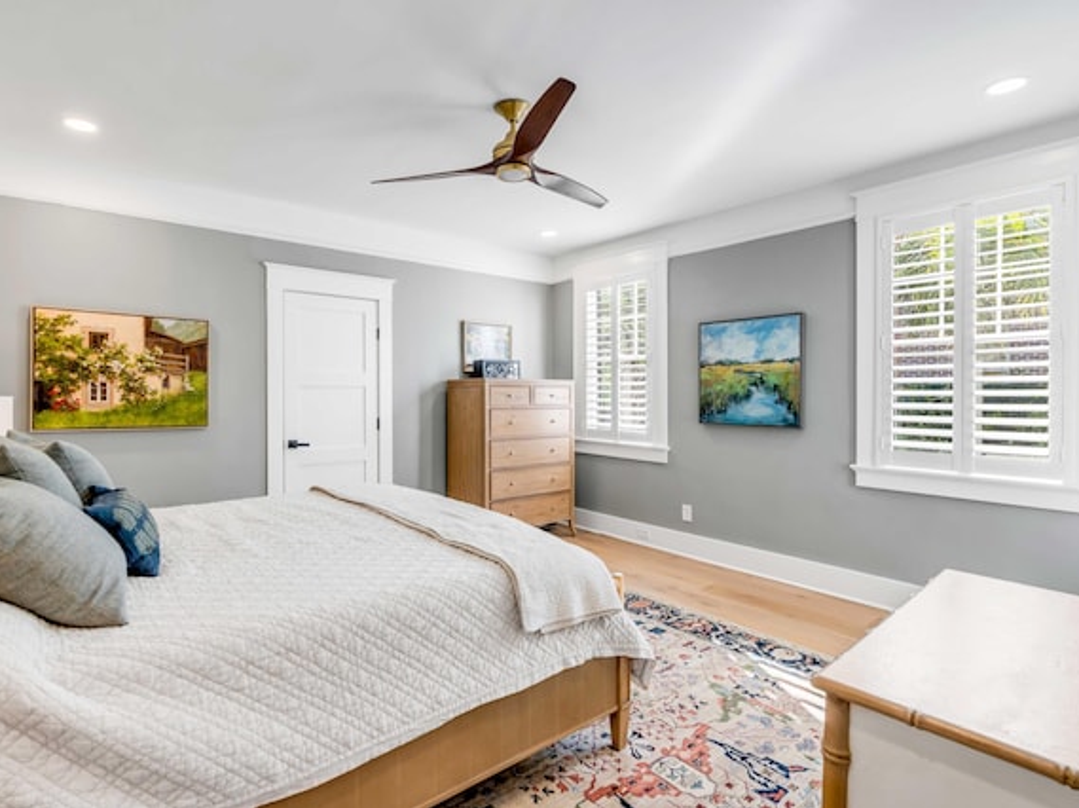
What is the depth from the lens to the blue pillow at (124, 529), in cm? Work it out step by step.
Opposite edges: (94, 485), (157, 575)
Physical size across the view ≈ 32.9 cm
Apparent size = sqrt((157 - 94)^2 + (575 - 485)^2) = 110 px
Focal length ≈ 570 px
Depth = focal length * physical size / apparent size = 570 * 32.9 / 110 = 170.5 cm
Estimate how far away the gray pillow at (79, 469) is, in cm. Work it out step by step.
Opposite edges: (45, 446), (114, 486)
Physical size across the view ≈ 28.5 cm
Apparent size = sqrt((114 - 45)^2 + (486 - 446)^2) = 80 px
Depth = focal length * physical size / apparent size = 570 * 28.5 / 80 = 203.1 cm
